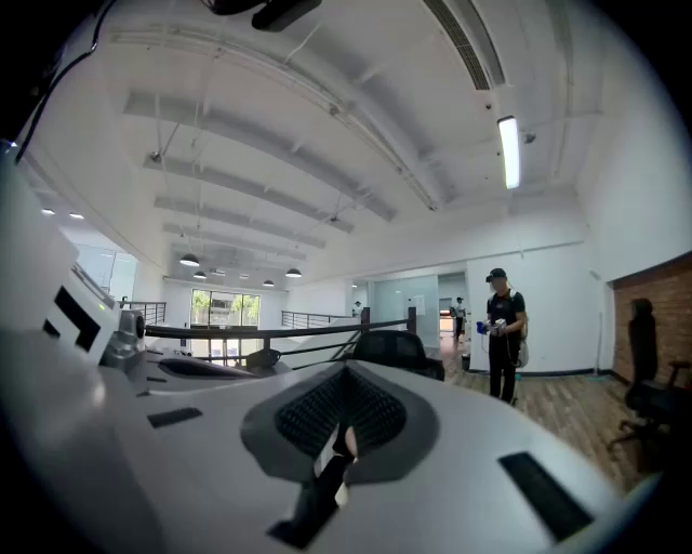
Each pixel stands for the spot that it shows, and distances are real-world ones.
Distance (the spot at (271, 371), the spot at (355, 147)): 3.0 m
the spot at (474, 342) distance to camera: 2.4 m
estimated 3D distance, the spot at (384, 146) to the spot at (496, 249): 2.6 m
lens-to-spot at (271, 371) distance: 1.0 m
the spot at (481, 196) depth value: 2.5 m
